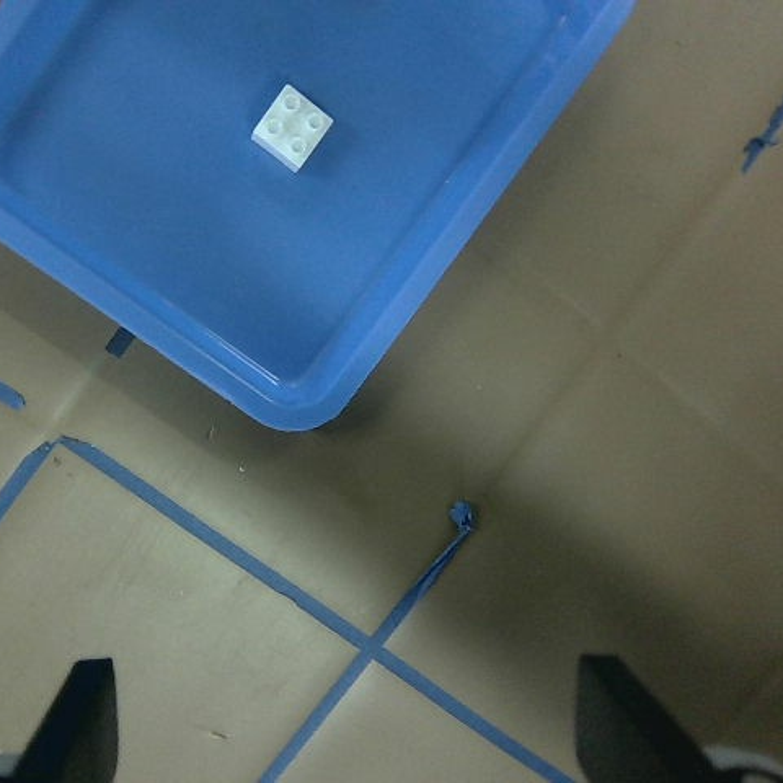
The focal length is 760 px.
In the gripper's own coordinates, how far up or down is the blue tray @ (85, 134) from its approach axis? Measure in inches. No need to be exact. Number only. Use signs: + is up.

7

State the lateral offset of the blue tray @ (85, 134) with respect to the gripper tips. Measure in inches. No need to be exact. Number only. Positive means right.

-5

